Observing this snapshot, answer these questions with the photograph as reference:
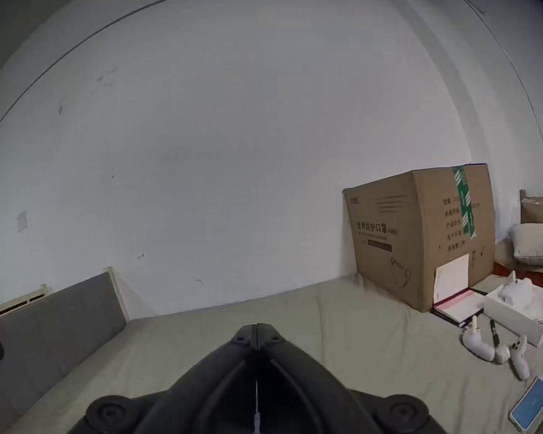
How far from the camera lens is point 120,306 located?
103.0cm

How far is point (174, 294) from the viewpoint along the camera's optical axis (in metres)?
1.11

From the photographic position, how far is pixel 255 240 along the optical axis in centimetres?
114.7

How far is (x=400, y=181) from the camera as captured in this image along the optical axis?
65.6 centimetres

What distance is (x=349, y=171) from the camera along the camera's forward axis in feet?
3.90

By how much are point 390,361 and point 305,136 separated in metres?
1.14

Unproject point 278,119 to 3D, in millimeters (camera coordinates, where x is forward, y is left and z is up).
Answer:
(1154, -49, 570)

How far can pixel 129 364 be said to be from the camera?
56.4 cm

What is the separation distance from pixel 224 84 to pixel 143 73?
639 millimetres

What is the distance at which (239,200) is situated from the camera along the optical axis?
3.743 feet

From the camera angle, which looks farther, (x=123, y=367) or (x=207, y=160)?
(x=207, y=160)

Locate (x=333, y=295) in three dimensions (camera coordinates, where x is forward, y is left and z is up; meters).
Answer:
(0.948, -0.306, -0.373)

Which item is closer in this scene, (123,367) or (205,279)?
(123,367)

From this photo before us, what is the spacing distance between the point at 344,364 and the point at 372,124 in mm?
1325

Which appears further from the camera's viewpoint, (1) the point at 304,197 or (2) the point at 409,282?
(1) the point at 304,197

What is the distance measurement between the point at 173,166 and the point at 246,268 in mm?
725

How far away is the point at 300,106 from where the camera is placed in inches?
45.75
